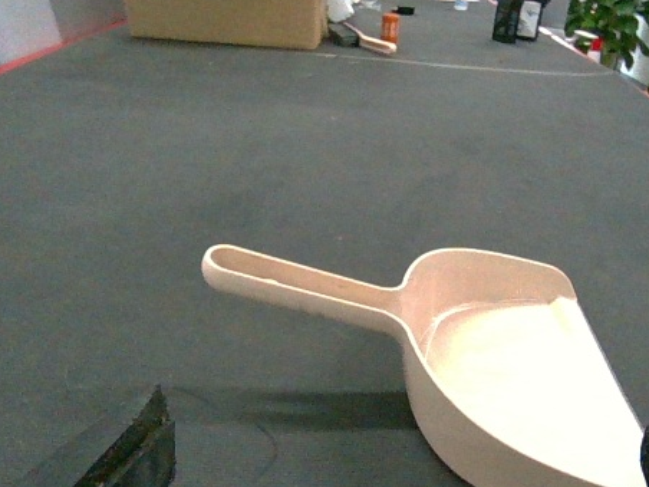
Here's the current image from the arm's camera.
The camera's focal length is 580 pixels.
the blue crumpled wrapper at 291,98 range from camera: not found
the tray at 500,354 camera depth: 412 mm
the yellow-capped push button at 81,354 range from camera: not in the image
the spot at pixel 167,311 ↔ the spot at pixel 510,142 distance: 626 mm
